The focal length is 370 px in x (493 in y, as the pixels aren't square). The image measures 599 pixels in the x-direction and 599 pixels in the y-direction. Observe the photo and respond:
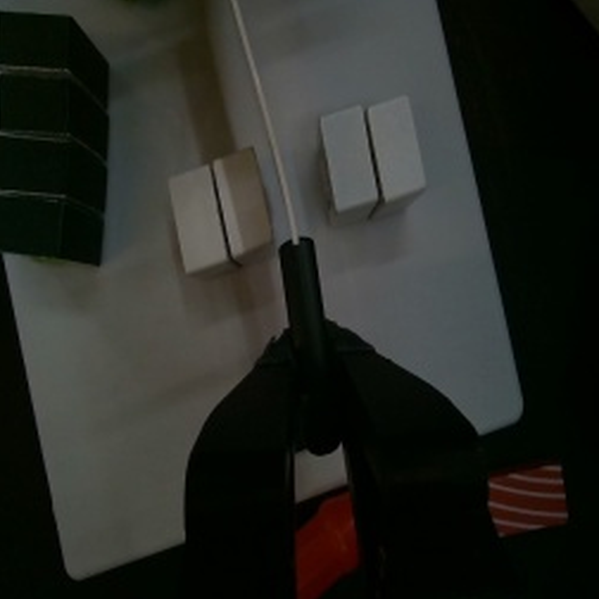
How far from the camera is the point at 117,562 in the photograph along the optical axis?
19.6 centimetres

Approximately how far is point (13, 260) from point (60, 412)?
68 mm

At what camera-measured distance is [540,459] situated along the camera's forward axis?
201 millimetres

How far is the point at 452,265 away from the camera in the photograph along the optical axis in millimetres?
203

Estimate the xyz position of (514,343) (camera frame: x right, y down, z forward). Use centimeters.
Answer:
(11.8, 1.8, 20.3)

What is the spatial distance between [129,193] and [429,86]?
17.2cm

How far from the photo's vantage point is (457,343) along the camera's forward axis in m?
0.201

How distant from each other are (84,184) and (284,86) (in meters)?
0.110

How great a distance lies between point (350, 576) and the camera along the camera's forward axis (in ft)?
0.641

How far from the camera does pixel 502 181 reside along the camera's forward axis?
207 mm

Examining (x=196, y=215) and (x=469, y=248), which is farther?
(x=469, y=248)

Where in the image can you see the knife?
[276, 155]

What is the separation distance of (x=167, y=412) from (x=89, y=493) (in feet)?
0.171

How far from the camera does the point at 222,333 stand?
0.661ft

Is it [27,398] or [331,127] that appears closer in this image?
[331,127]

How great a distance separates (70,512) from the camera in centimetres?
19.6

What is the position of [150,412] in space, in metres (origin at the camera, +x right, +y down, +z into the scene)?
(-0.080, 0.045, 0.199)

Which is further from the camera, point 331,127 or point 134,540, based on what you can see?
point 134,540
